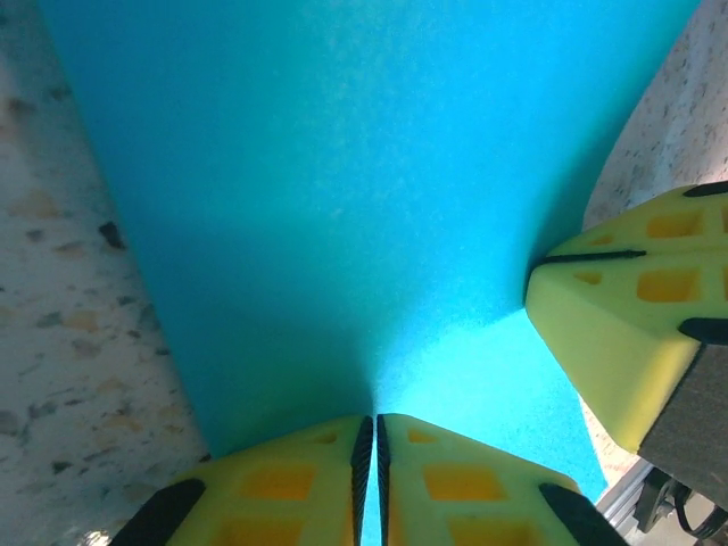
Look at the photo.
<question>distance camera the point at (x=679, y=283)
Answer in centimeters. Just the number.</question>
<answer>8.5</answer>
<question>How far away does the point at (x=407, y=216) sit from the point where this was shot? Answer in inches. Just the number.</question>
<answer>2.9</answer>
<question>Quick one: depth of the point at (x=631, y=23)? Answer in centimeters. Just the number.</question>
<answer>8.9</answer>
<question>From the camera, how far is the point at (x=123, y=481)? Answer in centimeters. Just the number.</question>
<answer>6.5</answer>
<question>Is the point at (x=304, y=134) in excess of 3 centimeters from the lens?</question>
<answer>Yes</answer>
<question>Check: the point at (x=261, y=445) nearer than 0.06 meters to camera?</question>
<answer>No</answer>
